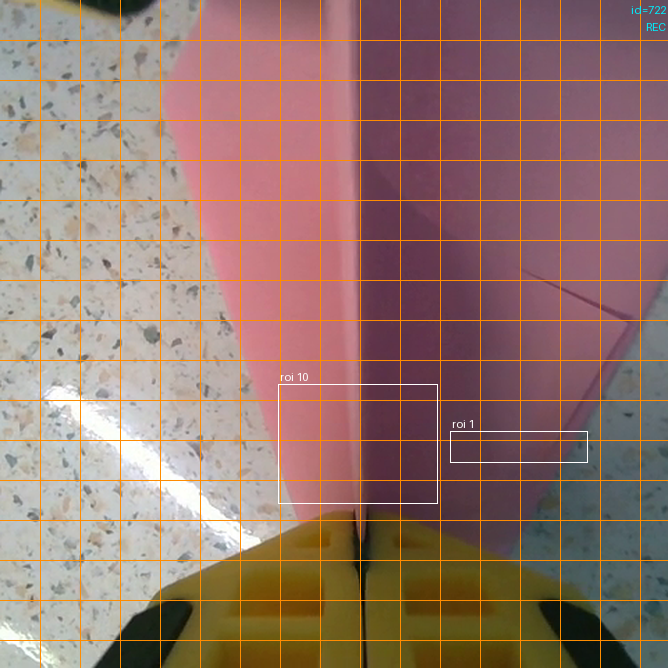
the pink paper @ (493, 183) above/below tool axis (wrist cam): Up: 2.1 inches
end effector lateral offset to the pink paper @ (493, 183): Right: 0.9 inches
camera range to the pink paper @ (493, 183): 3.8 inches
